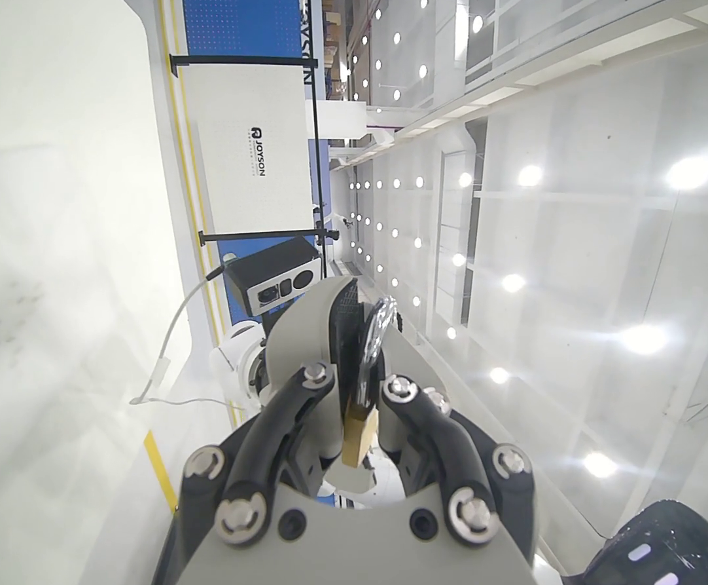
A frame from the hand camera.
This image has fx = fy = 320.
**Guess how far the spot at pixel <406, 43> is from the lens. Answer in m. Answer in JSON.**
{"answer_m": 10.14}

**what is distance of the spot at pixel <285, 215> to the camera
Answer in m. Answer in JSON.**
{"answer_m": 3.03}

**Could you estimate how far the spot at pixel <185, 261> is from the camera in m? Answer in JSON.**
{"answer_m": 2.65}

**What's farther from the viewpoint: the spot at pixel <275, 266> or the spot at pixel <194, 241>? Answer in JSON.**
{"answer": "spot at pixel <194, 241>"}

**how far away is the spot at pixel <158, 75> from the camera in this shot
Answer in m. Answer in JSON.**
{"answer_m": 2.24}

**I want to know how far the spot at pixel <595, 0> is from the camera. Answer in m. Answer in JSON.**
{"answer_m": 4.91}

